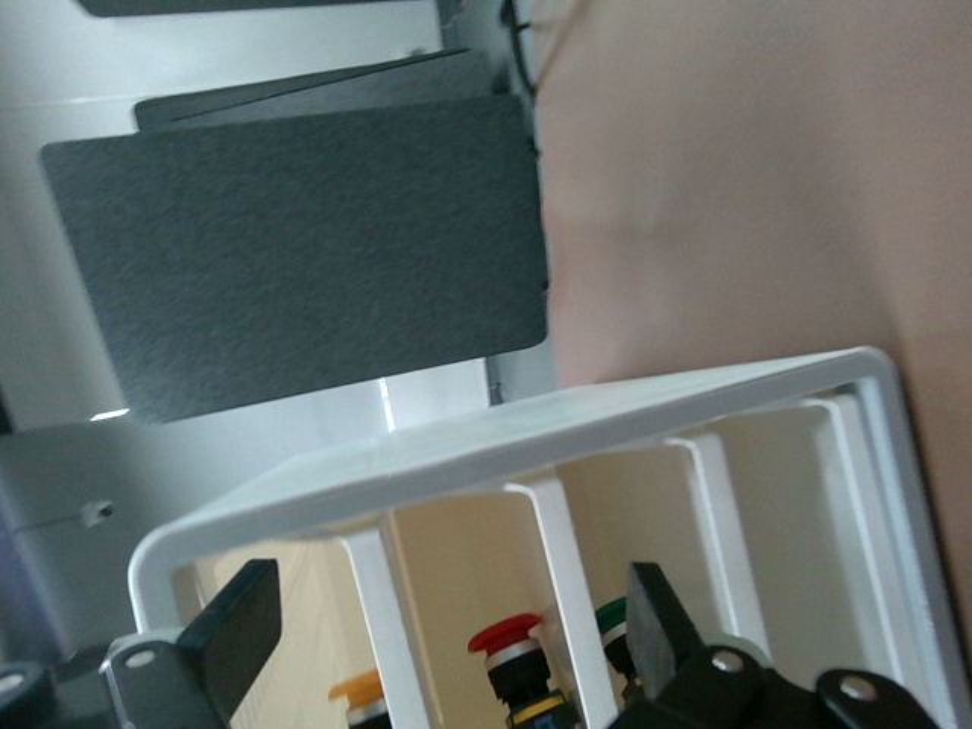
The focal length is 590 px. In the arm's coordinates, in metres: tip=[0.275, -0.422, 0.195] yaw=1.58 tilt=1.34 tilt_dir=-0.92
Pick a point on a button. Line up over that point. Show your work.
Button: at (359, 693)
Where the gripper would land: right of the image
Offset right in the image ≈ -0.032 m
Offset up in the image ≈ -0.119 m
Image right, in the arm's axes = (cos(yaw), sin(yaw)) = (cos(1.58), sin(1.58)) = (-0.009, 1.000)
Image up, in the arm's axes = (-sin(yaw), cos(yaw)) = (-1.000, -0.009)
Move = offset right * image right + offset up * image up = -0.032 * (-0.009, 1.000) + (-0.119) * (-1.000, -0.009) = (0.119, -0.031) m
Target = tip + move = (0.275, -0.422) + (0.119, -0.031) = (0.394, -0.453) m
Distance to move = sqrt(0.119^2 + (-0.031)^2) = 0.123 m
Lined up before the move (within 0.02 m)? 0.123 >= 0.02, so no
